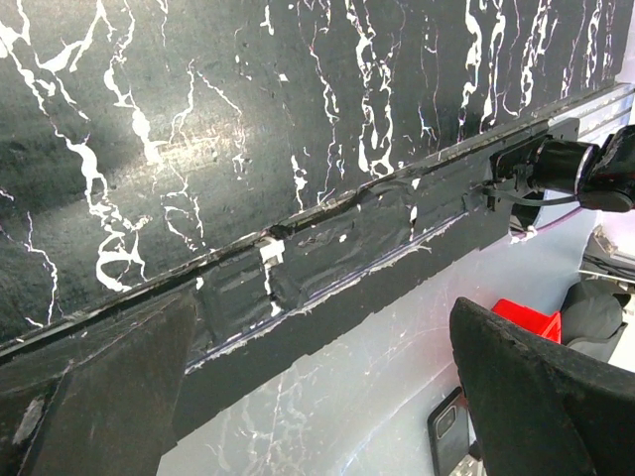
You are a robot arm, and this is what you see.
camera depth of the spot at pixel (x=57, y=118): 0.21 meters
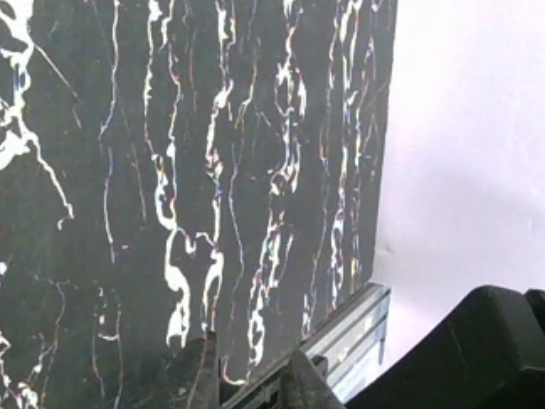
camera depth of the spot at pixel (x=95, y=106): 0.31 meters
